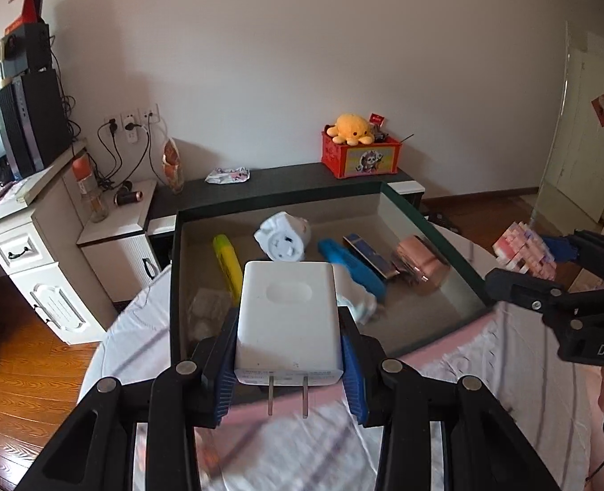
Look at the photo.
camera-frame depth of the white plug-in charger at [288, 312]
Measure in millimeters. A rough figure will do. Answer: around 101 mm
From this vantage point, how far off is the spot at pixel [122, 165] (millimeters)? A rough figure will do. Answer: around 992 mm
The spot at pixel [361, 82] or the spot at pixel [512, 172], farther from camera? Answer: the spot at pixel [512, 172]
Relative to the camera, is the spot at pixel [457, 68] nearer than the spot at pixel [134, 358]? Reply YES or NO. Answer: NO
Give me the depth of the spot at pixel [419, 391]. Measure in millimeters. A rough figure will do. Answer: around 63 mm
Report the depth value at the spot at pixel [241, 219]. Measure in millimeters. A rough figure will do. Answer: around 332 mm
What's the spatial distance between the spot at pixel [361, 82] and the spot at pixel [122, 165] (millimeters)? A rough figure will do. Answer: around 1167 mm
